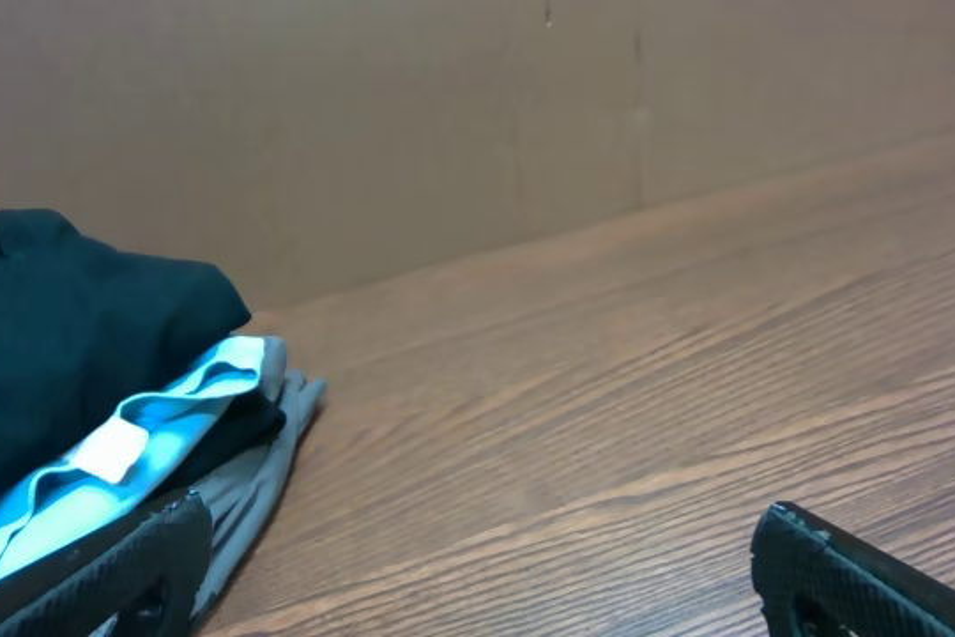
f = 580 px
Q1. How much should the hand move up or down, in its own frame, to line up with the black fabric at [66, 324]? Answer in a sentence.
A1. For the arm to point straight at the black fabric at [66, 324], its up/down shift in the tool frame is 5.1 centimeters down.

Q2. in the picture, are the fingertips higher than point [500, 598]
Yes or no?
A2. Yes.

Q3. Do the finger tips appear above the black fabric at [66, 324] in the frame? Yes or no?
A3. No.

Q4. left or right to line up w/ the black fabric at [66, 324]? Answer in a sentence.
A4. Relative to my fingers, the black fabric at [66, 324] is on my left.

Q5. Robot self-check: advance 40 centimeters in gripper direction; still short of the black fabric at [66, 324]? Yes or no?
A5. no

